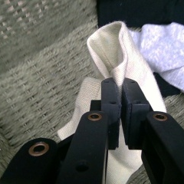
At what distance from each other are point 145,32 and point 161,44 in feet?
0.09

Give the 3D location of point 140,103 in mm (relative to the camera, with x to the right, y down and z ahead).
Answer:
(24, 6, 81)

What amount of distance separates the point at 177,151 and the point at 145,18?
0.738 ft

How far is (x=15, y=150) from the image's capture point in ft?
0.71

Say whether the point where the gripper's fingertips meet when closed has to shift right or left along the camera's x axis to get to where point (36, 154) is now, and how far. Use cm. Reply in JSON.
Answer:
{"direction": "left", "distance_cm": 3.9}

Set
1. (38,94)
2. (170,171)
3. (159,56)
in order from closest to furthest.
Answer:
(170,171) → (159,56) → (38,94)

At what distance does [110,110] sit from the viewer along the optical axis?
0.278ft

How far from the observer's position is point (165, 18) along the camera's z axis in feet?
0.75

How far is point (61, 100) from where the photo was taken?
229 millimetres

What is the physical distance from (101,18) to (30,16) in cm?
9.4

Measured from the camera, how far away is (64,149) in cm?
7.0

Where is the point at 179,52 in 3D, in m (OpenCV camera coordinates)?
(0.114, -0.051, 0.206)

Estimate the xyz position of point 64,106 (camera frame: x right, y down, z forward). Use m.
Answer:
(-0.036, 0.019, 0.228)

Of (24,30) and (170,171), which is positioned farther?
(24,30)

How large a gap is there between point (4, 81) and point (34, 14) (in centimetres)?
9.7

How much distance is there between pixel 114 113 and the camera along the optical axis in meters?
0.09

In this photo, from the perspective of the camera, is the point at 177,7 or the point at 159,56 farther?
the point at 177,7

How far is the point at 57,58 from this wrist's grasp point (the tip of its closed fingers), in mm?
150

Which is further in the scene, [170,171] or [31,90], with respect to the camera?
[31,90]

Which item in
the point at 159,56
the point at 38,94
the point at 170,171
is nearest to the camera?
the point at 170,171

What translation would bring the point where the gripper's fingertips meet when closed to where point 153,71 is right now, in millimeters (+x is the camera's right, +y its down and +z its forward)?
(62, -29, 104)

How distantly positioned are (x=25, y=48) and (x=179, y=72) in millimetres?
209

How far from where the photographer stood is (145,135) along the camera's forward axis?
7.8 cm

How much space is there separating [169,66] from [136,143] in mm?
152

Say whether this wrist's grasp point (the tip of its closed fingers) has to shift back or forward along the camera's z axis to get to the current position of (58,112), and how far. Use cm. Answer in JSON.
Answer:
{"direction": "forward", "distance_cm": 11.7}

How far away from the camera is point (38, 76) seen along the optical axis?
0.23m

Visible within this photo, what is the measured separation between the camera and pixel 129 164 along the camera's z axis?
0.336ft
